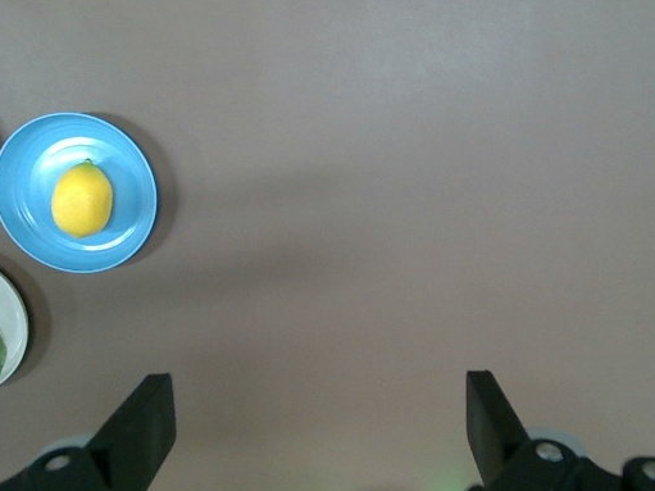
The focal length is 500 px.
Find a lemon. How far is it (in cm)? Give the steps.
Pixel: (82, 200)
Opposite edges: (58, 226), (107, 177)
Apparent size = √((107 - 58)² + (226 - 177)²) = 69 px
True size ≈ 7.6 cm
Depth = focal length · true size / apparent size = 500 · 7.6 / 69 = 55.1 cm
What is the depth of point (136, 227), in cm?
61.4
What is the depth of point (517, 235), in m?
0.631
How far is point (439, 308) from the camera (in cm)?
64.8
